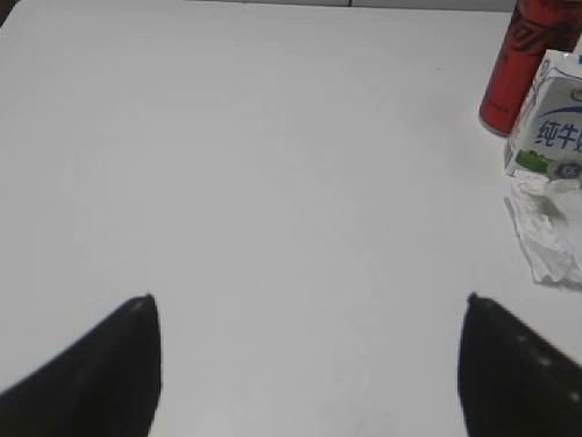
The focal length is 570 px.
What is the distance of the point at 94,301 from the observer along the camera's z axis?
394 mm

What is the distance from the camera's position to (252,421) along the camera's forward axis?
1.123 feet

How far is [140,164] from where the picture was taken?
488mm

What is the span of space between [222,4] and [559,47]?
0.40 meters

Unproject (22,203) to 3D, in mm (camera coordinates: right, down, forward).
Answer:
(-209, -12, 453)

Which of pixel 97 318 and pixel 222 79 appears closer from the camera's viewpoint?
pixel 97 318

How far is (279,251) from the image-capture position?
0.43m

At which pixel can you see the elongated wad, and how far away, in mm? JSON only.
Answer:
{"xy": [547, 237], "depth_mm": 443}

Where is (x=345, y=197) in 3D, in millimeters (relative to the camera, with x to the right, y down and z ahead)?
(45, -17, 471)

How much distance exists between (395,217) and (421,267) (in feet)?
0.17

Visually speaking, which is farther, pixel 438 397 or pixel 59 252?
pixel 59 252

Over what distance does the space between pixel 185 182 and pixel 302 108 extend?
0.476ft

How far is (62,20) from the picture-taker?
0.64 meters

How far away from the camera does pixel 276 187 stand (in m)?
0.48

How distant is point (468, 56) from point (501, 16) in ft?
0.36

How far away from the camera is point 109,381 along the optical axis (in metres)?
0.10

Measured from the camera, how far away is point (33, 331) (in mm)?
376
